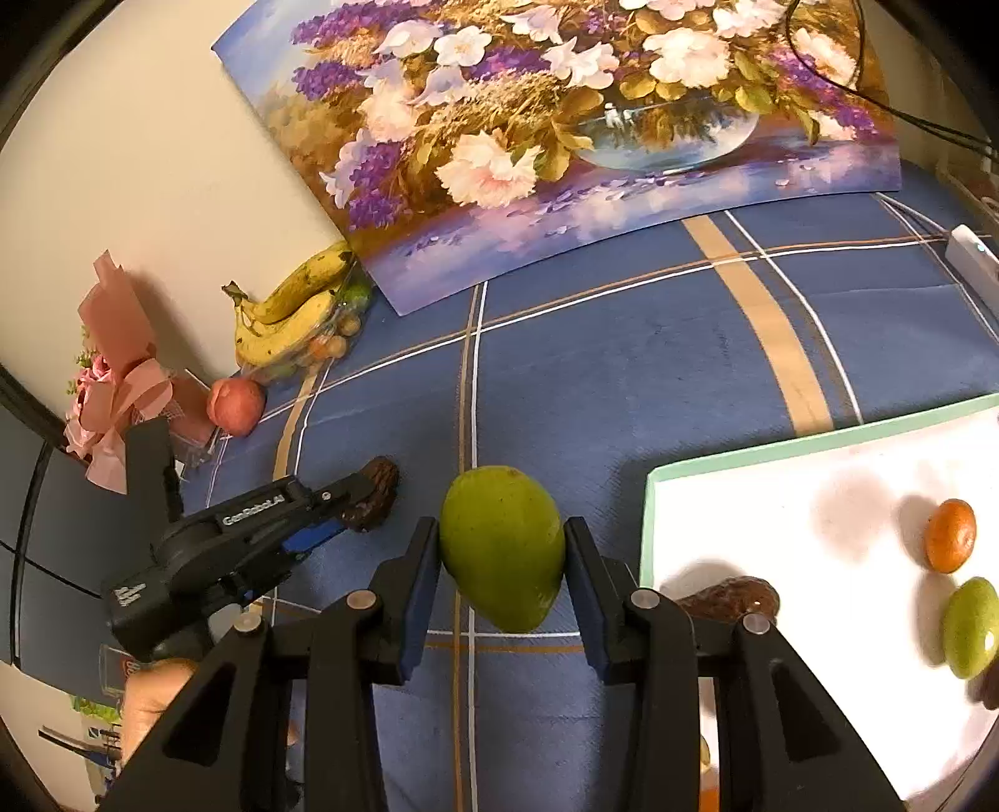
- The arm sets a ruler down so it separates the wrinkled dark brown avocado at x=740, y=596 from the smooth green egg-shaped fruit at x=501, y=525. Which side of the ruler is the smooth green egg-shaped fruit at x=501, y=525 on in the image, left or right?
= left
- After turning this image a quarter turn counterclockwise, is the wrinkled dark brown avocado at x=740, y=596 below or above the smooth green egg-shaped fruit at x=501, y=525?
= above
